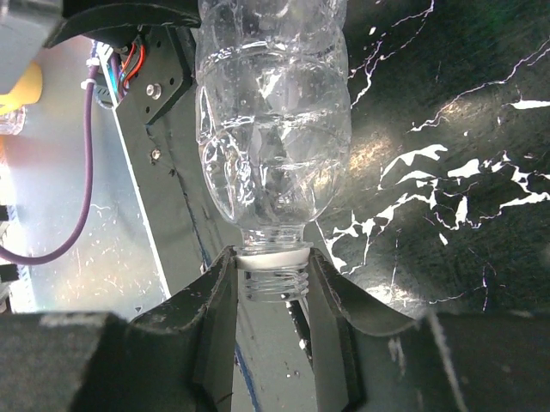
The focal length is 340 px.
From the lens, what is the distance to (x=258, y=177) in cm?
11.7

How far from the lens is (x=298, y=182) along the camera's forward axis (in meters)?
0.120

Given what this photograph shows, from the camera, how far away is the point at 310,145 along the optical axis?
11.9 cm

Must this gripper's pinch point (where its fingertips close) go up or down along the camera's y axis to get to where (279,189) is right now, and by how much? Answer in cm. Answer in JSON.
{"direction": "up", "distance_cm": 2.7}

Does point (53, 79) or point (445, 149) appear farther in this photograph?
point (53, 79)

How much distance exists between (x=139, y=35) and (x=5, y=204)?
47.1cm

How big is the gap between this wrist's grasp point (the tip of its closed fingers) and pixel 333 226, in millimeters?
68

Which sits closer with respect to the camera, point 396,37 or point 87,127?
point 396,37

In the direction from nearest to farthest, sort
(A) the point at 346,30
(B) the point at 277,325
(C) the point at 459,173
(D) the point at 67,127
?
(C) the point at 459,173, (A) the point at 346,30, (B) the point at 277,325, (D) the point at 67,127

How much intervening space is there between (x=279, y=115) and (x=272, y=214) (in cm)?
3.4

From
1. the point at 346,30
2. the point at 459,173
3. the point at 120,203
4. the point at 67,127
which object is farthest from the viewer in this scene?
the point at 67,127

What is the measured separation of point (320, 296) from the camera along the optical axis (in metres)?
0.090

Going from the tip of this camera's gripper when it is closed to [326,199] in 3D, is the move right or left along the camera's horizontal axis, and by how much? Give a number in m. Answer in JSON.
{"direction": "right", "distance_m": 0.020}

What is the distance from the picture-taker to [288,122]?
0.115m

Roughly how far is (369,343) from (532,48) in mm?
168

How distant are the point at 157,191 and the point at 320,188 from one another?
0.724ft

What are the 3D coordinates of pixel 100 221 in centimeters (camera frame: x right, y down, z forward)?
(-19.8, 1.3, 37.3)

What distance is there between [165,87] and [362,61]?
0.173 m

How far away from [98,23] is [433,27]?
0.157 m

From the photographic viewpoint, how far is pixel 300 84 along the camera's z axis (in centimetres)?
11.6

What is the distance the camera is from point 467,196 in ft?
0.534

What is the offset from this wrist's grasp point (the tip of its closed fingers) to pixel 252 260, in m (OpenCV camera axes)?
(-0.008, 0.000, -0.021)

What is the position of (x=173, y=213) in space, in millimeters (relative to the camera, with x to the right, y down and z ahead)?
(-92, 3, 294)

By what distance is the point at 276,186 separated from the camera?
0.388 feet

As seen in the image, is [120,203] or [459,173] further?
[120,203]

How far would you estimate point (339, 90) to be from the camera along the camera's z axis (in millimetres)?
123

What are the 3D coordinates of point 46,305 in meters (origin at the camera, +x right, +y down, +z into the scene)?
(-0.332, 0.138, 0.476)
